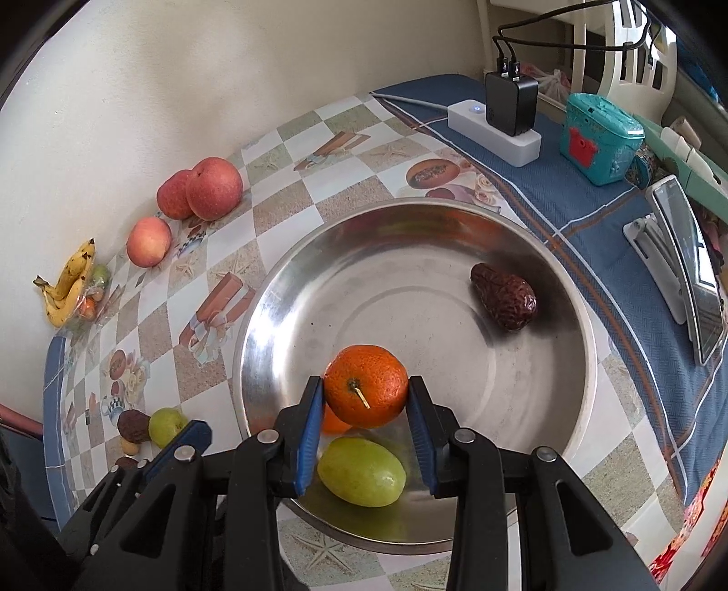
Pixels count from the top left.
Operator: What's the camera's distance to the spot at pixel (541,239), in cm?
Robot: 18.7
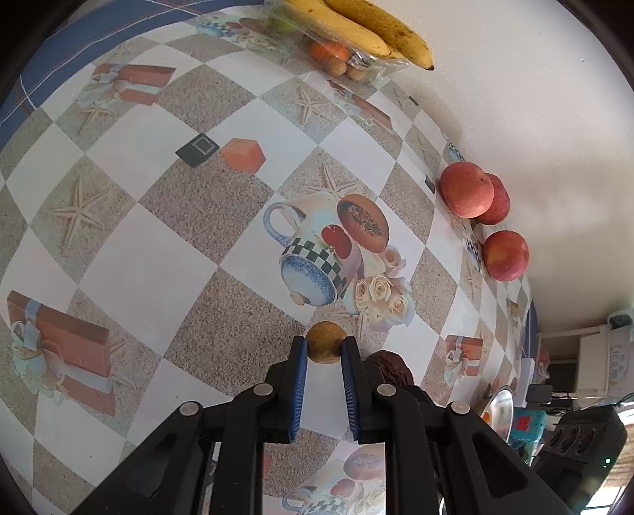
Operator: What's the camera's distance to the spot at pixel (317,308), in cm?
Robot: 15.9
